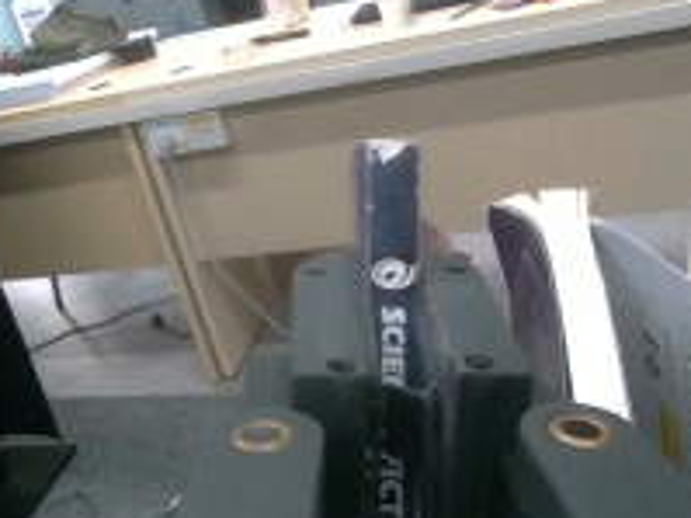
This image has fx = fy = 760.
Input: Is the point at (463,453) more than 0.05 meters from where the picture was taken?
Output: yes
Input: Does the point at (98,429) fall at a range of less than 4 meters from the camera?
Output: yes
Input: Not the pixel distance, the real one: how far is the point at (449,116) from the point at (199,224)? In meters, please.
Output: 0.61
